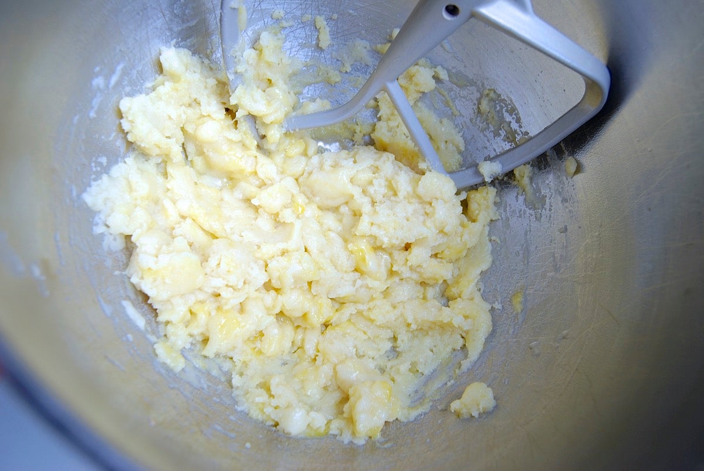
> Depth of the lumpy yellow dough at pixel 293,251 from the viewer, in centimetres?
around 24.6 centimetres
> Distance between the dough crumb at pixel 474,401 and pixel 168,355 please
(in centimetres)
around 10.3 centimetres
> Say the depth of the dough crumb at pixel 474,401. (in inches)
around 9.2 inches
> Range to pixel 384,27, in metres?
around 0.274 metres
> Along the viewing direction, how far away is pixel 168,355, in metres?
around 0.229 metres
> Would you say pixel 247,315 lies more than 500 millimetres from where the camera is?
no
